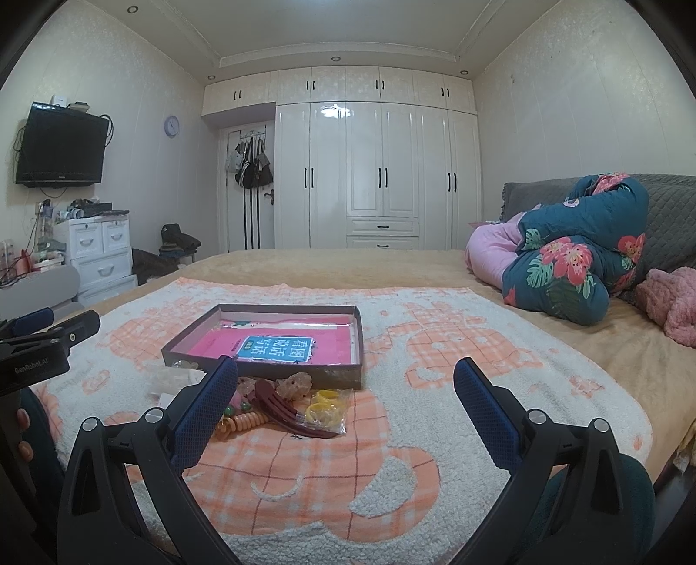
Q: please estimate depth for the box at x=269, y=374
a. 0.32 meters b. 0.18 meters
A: a
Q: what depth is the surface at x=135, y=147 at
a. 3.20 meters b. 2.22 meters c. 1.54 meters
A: c
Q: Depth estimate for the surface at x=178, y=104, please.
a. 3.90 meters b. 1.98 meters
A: b
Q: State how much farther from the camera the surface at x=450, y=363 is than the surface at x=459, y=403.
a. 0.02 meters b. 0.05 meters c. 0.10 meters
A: c
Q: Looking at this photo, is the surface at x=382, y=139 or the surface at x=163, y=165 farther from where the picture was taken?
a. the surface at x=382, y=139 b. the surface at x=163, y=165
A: a
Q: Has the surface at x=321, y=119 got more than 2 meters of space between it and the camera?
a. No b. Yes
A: b
